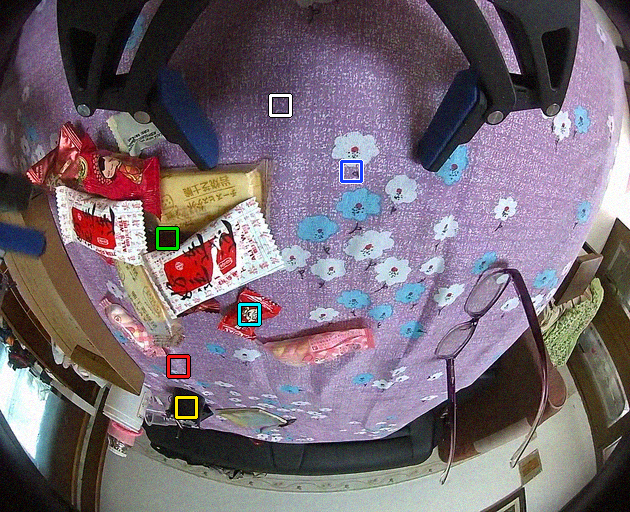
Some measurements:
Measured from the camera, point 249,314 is 15.8 cm away.
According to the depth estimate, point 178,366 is 22.6 cm from the camera.
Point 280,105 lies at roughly 9.8 cm from the camera.
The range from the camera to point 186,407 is 27.0 cm.
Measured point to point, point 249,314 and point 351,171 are 11.5 cm apart.
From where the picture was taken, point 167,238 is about 12.0 cm away.
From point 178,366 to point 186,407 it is 12.6 cm.
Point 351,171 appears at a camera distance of 11.6 cm.
